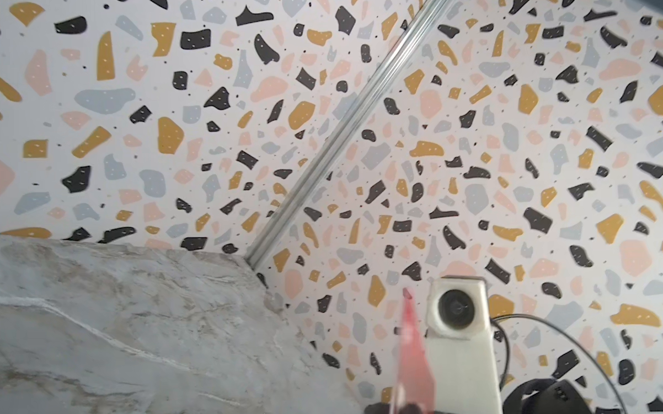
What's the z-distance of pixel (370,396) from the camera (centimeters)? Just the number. 76.4
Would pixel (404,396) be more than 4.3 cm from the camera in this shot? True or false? True
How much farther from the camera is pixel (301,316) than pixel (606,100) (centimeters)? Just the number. 22.0
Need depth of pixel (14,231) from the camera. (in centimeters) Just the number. 56.1
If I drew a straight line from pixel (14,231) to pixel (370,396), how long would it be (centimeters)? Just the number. 63.2
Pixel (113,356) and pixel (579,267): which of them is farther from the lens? pixel (579,267)
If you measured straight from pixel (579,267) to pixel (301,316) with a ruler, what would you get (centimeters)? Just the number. 59.0
